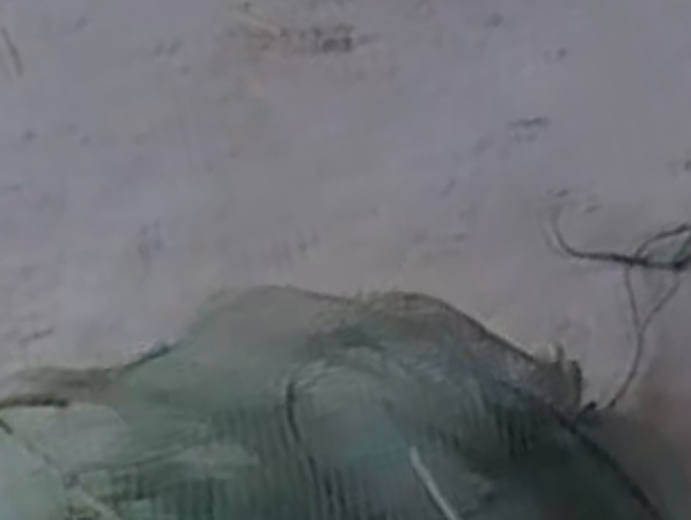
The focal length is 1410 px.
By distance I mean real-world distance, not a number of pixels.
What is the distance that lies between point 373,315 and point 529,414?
0.263 feet

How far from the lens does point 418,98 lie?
84.1 centimetres

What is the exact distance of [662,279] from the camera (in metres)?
0.79

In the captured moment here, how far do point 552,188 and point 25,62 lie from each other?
12.70 inches

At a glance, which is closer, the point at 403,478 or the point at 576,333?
the point at 403,478

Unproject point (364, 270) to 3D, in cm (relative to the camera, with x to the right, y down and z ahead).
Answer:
(1.1, 0.6, 79.0)

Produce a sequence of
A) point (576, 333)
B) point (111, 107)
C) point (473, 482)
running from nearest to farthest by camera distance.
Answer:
1. point (473, 482)
2. point (576, 333)
3. point (111, 107)

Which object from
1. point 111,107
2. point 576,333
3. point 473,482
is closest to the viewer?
point 473,482

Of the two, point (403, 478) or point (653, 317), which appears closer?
point (403, 478)

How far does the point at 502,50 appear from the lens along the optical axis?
85.7cm

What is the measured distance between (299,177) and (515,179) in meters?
0.12

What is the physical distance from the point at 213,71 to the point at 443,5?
5.78 inches

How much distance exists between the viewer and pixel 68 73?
85.8 cm

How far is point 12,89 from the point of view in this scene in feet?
2.80

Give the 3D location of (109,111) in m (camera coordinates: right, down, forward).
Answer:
(-0.138, -0.087, 0.844)

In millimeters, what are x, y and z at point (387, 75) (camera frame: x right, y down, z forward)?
(25, -110, 847)

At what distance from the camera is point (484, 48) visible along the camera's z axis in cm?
85.7

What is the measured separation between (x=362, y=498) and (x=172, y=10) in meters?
0.37

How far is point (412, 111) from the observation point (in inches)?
33.00

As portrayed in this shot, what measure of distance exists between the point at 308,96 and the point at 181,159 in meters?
0.08

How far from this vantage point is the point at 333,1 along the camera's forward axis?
0.87 m

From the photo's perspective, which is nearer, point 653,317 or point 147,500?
point 147,500

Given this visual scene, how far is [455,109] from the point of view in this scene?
839 mm
